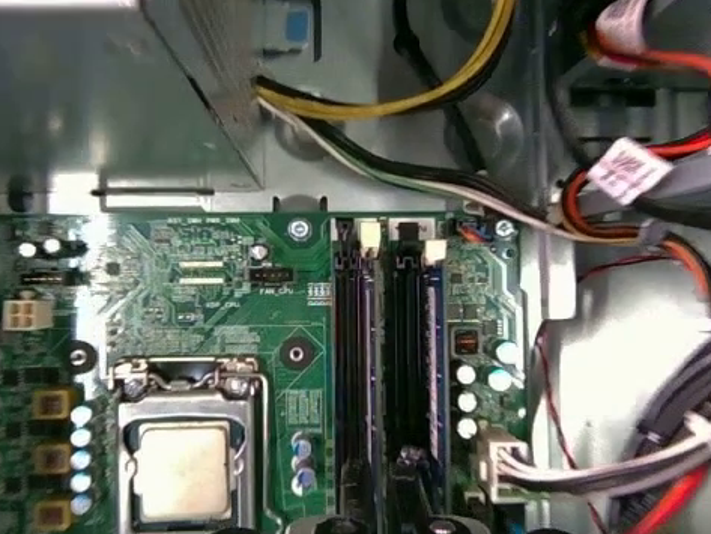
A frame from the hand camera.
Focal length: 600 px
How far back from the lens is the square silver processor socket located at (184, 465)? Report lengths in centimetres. ~20.1 centimetres
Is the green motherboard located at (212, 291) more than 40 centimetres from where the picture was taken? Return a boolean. false
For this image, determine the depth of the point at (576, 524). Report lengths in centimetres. ~22.6 centimetres
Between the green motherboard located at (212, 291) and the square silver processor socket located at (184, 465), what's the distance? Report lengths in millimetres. ~60 millimetres
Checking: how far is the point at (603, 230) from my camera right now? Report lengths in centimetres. ~19.6 centimetres
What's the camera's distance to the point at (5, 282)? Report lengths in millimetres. ~203 millimetres
